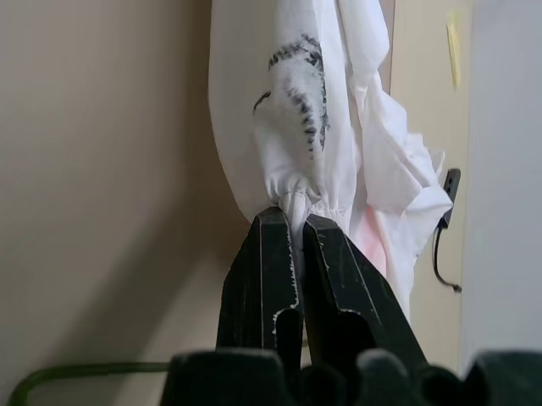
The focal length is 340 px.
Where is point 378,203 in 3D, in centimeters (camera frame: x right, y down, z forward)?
(6.1, 0.0, 18.3)

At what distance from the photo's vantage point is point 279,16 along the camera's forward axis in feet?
0.253

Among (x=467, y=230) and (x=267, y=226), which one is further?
(x=467, y=230)

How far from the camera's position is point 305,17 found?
7.6 centimetres

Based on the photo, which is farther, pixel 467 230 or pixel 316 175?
pixel 467 230

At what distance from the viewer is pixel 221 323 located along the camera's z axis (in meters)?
0.061

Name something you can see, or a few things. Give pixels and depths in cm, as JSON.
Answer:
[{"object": "gathered waistband", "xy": [296, 190], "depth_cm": 8.5}]

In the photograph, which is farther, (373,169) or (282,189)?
(373,169)

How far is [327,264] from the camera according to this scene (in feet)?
0.220

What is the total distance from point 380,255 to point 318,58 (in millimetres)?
145

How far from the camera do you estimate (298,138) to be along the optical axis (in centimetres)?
8.1

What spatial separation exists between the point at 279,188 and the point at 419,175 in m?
0.126

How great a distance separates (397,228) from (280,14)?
0.161m

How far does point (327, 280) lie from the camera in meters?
0.064

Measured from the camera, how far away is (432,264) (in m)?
0.455

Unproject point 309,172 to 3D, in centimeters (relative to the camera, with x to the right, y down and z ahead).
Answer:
(1.1, -0.8, 8.5)

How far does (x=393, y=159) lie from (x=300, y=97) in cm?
11.8

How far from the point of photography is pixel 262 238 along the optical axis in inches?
2.86
